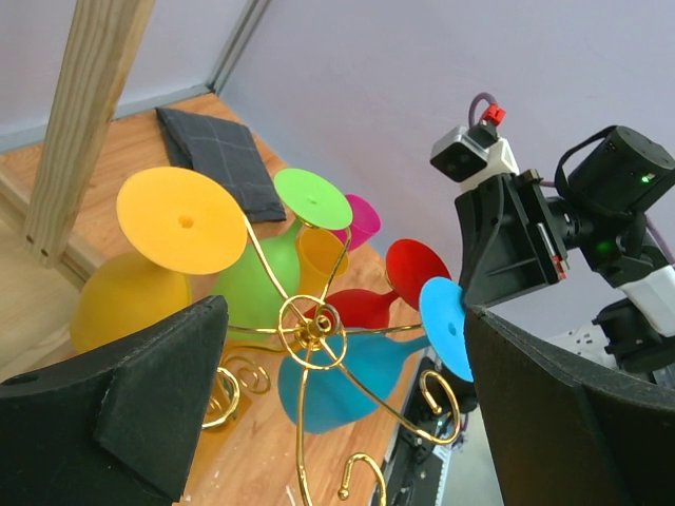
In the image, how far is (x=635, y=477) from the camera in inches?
2.43

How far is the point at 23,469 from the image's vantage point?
2.38 inches

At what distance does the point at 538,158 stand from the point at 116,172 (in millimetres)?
742

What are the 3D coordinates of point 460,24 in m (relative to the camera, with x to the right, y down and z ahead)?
(0.205, -0.410, 0.720)

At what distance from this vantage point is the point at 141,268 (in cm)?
27.9

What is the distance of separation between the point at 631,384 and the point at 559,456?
0.066 ft

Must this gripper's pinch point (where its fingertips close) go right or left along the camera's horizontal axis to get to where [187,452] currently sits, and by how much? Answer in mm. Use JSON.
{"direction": "left", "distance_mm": 44}

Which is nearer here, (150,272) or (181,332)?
(181,332)

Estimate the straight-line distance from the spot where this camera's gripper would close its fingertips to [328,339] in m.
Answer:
0.159

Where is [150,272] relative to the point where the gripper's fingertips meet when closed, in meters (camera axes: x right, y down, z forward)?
(-0.131, -0.008, 0.129)

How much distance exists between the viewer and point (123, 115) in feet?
2.360

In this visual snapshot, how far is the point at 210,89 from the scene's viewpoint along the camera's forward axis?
944mm

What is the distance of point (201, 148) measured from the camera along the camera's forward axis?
0.735 meters

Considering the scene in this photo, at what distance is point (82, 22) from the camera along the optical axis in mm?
306

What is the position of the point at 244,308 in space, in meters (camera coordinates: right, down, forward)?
(-0.095, 0.049, 0.392)

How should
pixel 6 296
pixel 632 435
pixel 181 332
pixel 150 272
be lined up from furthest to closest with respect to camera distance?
pixel 6 296 → pixel 150 272 → pixel 181 332 → pixel 632 435

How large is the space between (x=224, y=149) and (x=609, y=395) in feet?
2.603

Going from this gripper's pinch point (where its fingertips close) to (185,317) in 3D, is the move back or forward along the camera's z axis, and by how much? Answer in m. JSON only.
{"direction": "back", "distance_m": 0.031}

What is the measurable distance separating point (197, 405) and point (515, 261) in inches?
11.23

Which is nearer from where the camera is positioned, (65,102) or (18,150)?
(65,102)

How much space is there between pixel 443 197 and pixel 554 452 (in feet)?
2.761

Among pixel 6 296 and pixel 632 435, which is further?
pixel 6 296

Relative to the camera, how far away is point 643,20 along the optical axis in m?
0.625

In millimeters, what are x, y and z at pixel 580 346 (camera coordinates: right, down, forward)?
(351, 133, 605)

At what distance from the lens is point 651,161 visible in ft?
1.072

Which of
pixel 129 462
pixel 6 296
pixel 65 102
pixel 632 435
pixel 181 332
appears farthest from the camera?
pixel 6 296

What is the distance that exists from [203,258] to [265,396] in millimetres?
410
